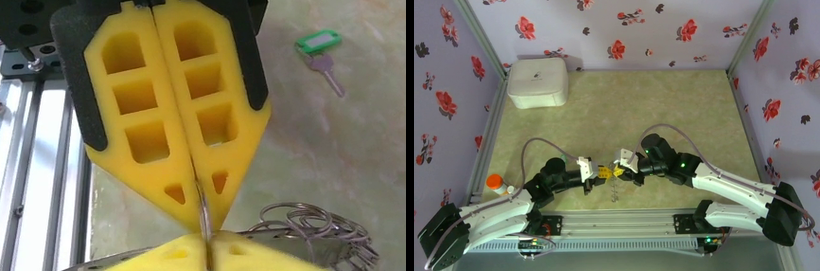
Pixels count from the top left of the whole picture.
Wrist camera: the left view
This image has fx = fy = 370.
approach-axis distance from the fingertips to the green key at (318, 43) (inches): 11
required lateral move for the green key at (318, 43): right
